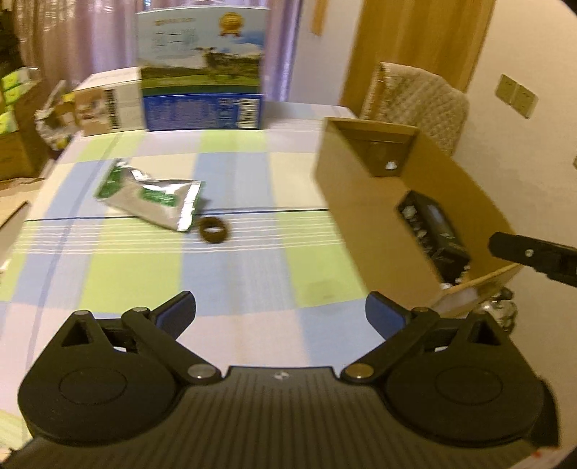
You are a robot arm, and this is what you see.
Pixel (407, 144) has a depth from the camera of 48 centimetres.
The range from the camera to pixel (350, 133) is 44 centimetres.
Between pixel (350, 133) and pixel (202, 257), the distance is 32 centimetres.
